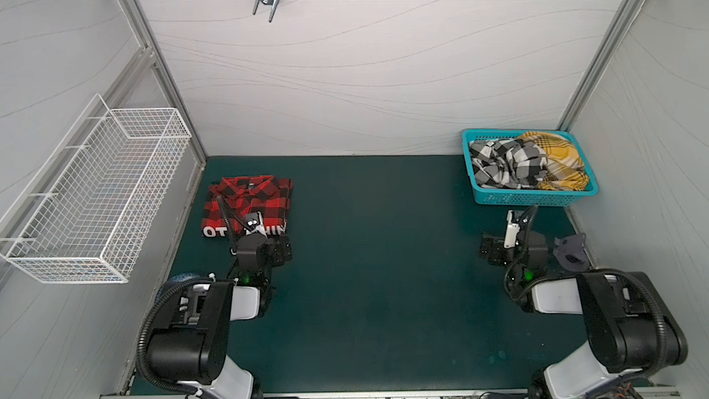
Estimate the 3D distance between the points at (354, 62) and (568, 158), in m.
0.69
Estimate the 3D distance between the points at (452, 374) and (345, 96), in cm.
78.8
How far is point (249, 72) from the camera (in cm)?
103.3
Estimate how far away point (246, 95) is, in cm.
108.8
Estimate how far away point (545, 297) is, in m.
0.67
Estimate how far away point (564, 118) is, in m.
1.16
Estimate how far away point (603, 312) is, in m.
0.48
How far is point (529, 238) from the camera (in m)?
0.77
